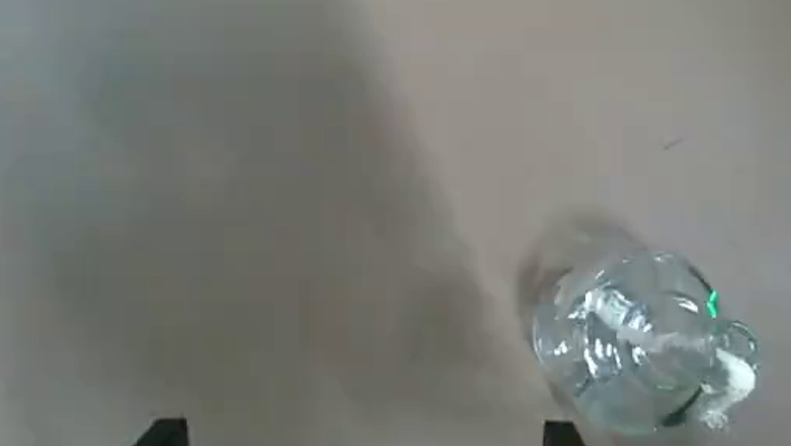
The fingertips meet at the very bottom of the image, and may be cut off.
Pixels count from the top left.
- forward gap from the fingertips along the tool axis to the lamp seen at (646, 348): 9 cm
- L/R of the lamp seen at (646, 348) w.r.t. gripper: Right
